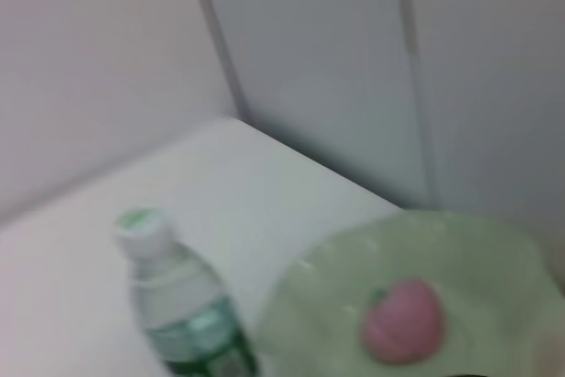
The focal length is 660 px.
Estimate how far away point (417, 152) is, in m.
0.605
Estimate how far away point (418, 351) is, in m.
0.487
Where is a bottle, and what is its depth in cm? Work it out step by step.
Position in the image: (187, 318)
Edge pixels: (149, 339), (225, 293)
Size in the image = sqrt((225 - 149)**2 + (339 - 293)**2) = 89 px
Physical size ~ 5.6 cm
Depth = focal length * physical size / size in the image = 660 * 5.6 / 89 = 41.5 cm
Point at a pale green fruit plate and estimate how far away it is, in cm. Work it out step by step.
Position in the image: (501, 299)
Edge pixels: (275, 362), (548, 271)
Size in the image = sqrt((548 - 275)**2 + (362 - 271)**2) = 288 px
Physical size ~ 20.7 cm
Depth = focal length * physical size / size in the image = 660 * 20.7 / 288 = 47.4 cm
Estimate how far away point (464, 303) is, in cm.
52.0
